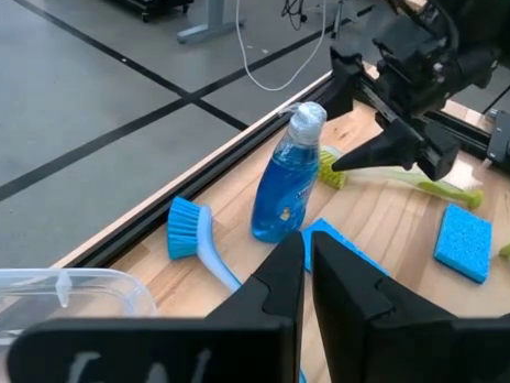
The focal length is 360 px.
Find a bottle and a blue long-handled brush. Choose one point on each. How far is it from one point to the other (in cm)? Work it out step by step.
Bottle: pixel (289, 175), depth ≈ 34.5 cm
Blue long-handled brush: pixel (189, 225), depth ≈ 36.9 cm
Offset in the image plane ≈ 11.4 cm
Depth offset = 36.9 - 34.5 = 2.4 cm
Straight-line distance = √(offset in the image plane² + depth offset²) = √(11.4² + 2.4²) = 11.6 cm
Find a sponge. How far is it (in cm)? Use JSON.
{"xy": [463, 247], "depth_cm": 44.5}
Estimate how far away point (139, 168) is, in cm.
162.0
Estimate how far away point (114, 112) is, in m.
1.88
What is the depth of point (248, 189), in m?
0.46
